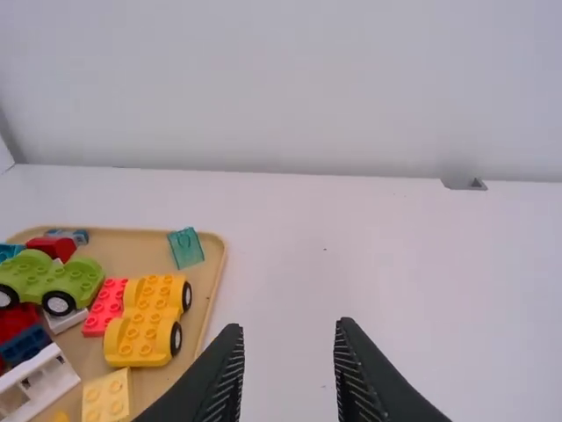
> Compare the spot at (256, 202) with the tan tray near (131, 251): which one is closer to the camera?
The tan tray near (131, 251)
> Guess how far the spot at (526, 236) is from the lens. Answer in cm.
44.2cm
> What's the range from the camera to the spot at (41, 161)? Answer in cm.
59.7cm
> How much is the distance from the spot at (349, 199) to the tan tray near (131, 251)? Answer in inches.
11.9in
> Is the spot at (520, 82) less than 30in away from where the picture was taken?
Yep
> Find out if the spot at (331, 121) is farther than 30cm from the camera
Yep
